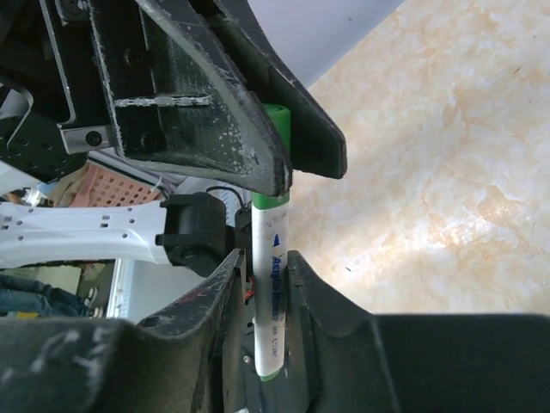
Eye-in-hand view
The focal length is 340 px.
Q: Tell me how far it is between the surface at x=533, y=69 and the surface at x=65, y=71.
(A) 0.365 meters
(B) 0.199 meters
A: (A)
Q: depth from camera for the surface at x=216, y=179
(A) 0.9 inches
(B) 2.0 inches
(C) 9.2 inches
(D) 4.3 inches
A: (D)
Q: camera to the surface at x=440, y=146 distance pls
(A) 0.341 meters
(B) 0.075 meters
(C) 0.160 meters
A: (A)
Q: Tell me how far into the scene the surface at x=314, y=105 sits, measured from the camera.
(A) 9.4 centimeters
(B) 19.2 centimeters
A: (A)
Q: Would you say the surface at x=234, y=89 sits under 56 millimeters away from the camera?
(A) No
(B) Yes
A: (A)
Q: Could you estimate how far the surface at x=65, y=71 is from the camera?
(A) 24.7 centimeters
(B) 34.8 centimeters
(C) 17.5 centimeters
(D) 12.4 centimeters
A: (D)
